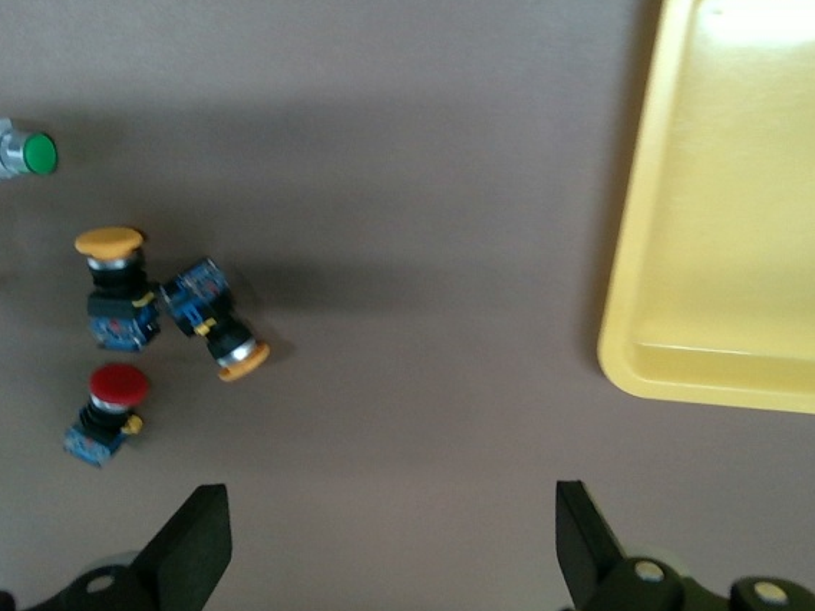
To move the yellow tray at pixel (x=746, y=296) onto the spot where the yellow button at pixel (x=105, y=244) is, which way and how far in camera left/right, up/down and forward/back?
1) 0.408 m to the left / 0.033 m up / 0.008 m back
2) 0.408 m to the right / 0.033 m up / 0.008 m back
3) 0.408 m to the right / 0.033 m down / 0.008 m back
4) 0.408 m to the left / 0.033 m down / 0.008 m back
1
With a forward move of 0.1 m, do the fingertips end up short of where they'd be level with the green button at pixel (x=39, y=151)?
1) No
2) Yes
2
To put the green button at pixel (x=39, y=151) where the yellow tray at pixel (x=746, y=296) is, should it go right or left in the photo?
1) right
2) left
1
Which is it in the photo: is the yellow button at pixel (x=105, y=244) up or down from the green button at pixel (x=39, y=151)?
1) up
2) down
2
